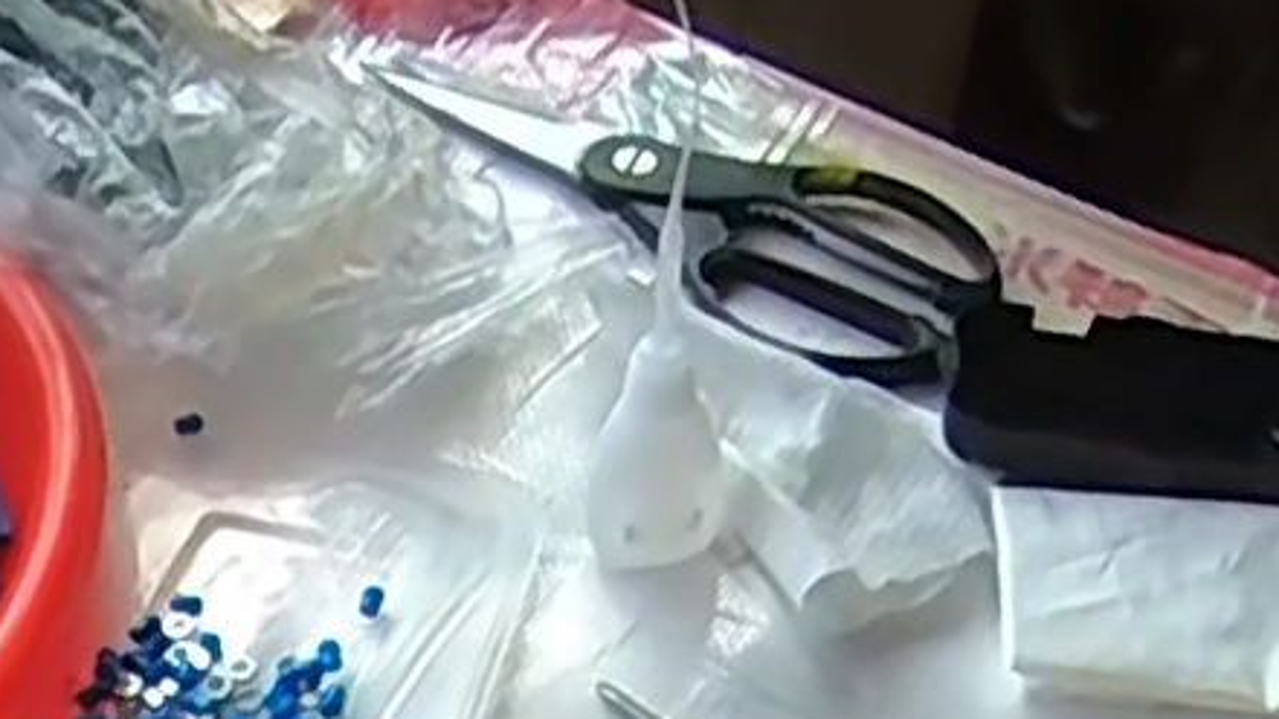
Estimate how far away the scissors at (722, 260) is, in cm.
56.6
